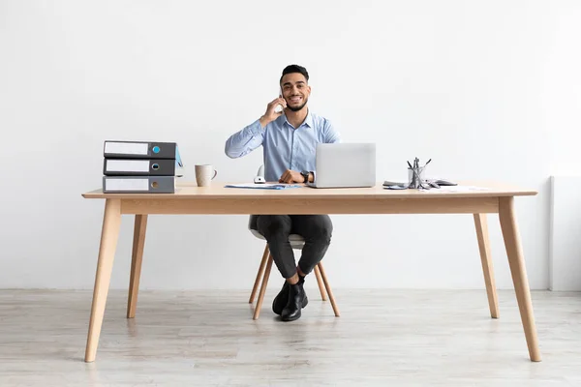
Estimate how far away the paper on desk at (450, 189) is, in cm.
253.5
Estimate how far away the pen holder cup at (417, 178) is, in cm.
260.6
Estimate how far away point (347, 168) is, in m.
2.60
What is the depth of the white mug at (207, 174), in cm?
277.9
